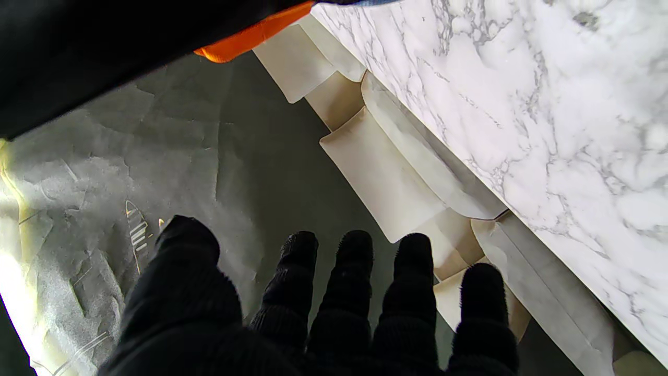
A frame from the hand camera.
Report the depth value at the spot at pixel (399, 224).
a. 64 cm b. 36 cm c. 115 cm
a
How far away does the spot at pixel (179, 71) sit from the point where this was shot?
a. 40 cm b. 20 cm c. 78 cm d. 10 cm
c
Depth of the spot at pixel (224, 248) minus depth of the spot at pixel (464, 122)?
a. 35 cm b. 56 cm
a
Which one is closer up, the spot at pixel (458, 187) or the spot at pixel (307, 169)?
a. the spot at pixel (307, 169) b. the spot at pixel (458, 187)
b
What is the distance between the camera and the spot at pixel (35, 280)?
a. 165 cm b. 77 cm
b
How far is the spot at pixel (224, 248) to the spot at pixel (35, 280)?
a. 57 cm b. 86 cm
a
